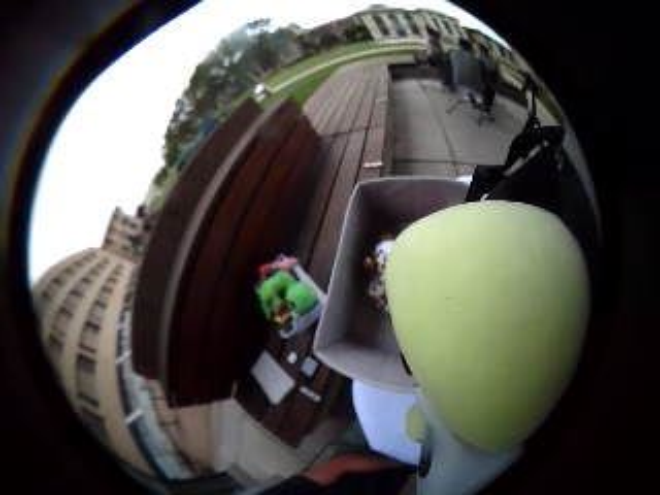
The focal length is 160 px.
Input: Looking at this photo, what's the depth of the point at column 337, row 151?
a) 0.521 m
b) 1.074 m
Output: b)
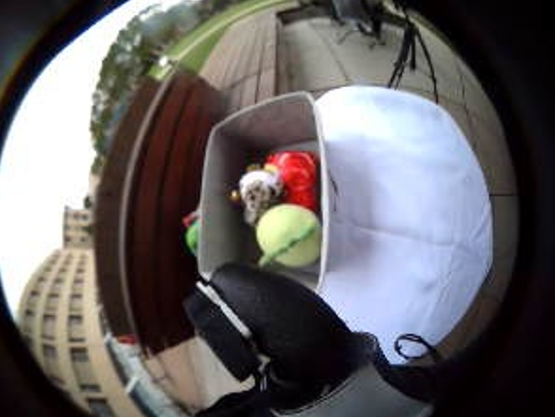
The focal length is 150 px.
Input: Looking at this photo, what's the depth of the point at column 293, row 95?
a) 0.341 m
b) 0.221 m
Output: b)
